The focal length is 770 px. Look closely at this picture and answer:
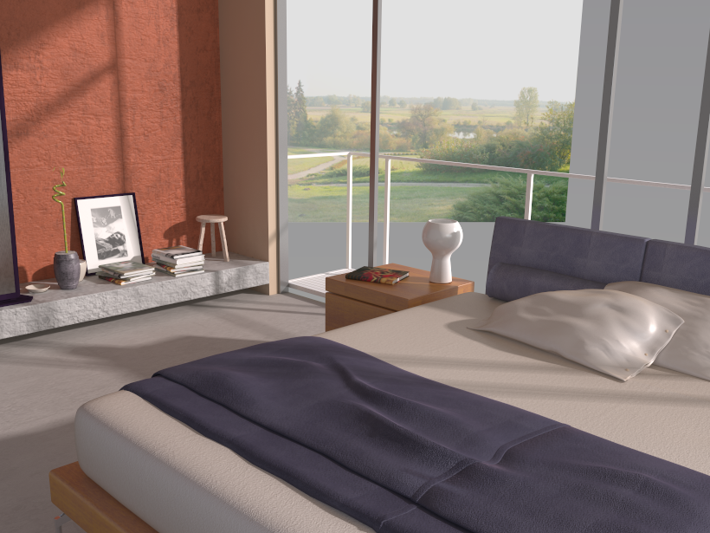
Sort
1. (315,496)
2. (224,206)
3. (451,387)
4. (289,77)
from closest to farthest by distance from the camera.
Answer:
(315,496), (451,387), (224,206), (289,77)

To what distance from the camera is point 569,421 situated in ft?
8.08

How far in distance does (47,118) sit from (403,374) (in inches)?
141

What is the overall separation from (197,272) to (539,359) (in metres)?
3.23

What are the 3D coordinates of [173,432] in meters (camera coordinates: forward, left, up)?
(2.36, 0.56, -0.51)

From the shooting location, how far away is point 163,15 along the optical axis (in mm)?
5694

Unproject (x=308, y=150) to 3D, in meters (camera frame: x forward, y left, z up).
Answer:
(22.64, 1.35, 3.40)

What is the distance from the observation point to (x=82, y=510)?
2.50m

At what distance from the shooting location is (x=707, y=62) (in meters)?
3.60

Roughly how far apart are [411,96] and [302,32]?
3605 mm

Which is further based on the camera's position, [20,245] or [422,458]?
[20,245]

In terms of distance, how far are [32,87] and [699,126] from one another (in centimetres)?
408

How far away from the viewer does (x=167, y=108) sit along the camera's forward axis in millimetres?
5846

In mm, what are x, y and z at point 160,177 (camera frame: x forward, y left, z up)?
(5901, 1478, 678)

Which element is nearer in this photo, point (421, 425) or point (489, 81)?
point (421, 425)

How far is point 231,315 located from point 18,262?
1465 mm

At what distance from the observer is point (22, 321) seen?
187 inches

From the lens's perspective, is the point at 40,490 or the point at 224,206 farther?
the point at 224,206

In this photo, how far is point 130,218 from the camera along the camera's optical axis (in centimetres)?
573

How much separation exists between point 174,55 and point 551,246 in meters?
3.41

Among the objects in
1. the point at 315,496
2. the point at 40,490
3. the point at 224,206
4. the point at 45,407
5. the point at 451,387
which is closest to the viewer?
the point at 315,496

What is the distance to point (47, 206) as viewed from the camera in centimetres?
533

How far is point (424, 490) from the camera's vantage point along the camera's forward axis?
1.96 metres
